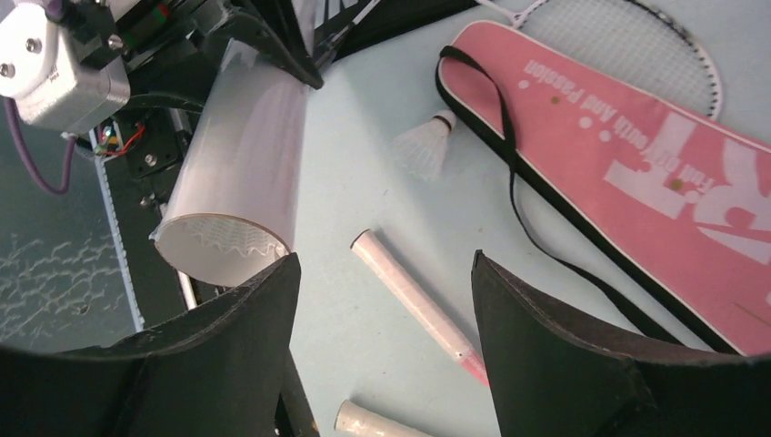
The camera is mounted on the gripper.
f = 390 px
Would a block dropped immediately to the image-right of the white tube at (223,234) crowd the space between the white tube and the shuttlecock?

Yes.

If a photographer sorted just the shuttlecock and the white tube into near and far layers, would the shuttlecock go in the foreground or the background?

The background.

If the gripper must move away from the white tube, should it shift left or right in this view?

Right.

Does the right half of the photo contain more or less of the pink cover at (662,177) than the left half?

More.

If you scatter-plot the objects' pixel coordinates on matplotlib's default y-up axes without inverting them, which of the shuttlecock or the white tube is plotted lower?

The shuttlecock.

